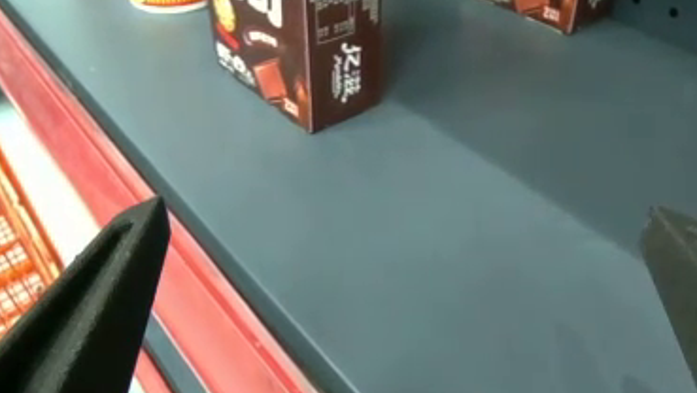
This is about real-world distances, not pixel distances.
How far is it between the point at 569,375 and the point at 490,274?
0.052 meters

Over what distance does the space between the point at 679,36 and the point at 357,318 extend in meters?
0.288

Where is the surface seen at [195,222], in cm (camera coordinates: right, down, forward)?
(-6.7, 1.2, 27.5)

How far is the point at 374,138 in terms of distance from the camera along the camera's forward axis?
0.317m

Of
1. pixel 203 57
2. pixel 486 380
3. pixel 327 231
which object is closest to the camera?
pixel 486 380

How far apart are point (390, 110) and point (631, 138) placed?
4.93 inches

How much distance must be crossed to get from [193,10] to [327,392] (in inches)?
11.96

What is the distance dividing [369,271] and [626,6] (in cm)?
27.4

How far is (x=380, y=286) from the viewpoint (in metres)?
0.244

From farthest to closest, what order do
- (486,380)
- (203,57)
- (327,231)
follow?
1. (203,57)
2. (327,231)
3. (486,380)

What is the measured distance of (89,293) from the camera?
0.095m

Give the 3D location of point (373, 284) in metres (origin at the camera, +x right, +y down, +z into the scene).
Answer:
(0.010, 0.035, 0.245)

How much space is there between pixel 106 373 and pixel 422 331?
152 mm

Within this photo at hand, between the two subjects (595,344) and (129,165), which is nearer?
(595,344)

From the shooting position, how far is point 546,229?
0.871 ft

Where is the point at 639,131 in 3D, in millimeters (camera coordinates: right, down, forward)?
(151, -33, 317)

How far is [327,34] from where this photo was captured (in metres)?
0.296

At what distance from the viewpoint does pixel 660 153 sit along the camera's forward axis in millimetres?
303

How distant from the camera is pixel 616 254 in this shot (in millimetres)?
254

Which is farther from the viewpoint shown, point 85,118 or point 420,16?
point 420,16

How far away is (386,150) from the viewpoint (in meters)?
0.310

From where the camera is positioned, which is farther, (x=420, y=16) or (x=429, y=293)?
(x=420, y=16)

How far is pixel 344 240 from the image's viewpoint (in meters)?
0.264
